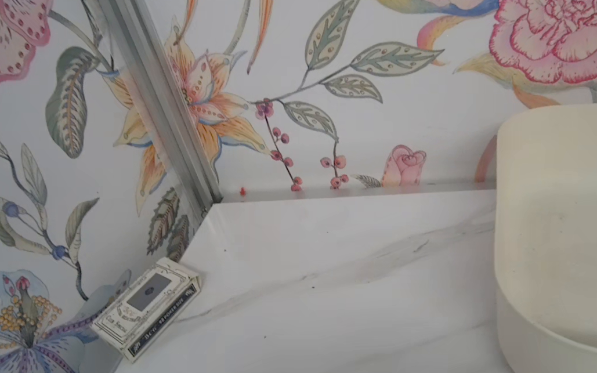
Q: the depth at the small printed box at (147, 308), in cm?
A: 37.3 centimeters
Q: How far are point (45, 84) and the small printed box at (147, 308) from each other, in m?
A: 0.217 meters
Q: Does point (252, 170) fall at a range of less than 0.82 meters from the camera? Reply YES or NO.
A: YES
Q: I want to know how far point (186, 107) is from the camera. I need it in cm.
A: 49.7 centimeters
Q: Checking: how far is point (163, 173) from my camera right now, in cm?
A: 50.6 centimeters
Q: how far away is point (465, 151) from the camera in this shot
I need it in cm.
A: 44.5 centimeters
